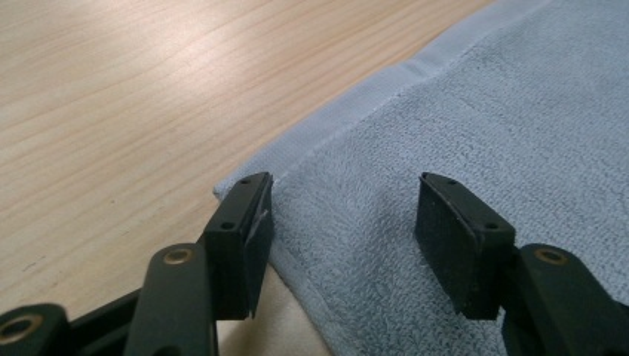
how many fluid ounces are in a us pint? there are 16 us fluid ounces in a us pint.
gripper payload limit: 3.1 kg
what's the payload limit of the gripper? 3.1 kg
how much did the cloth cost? can't tell from the photo
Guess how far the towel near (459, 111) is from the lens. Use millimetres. 136 mm
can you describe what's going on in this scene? a close-up view shows a soft blue-grey cloth lying on a light wood-grain surface, with its hemmed edge running diagonally. two black gripper fingers reach in from the bottom, positioned near a corner of the cloth.
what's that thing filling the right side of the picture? a blue-grey towel
